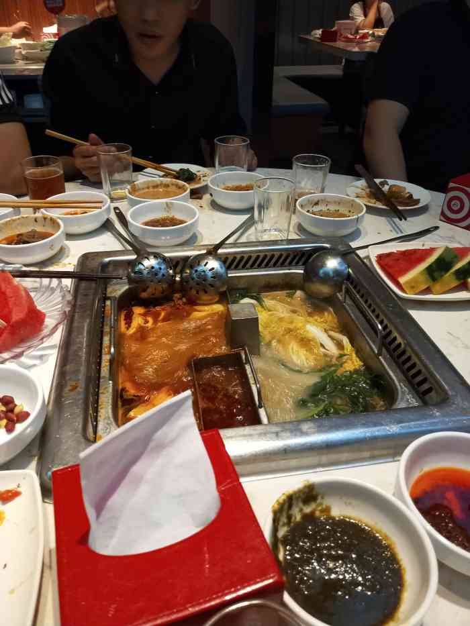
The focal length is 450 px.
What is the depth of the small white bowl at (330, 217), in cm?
82.8
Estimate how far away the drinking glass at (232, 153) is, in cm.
98.9
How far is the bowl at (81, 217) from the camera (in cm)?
83.5
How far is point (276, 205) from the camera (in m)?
0.749
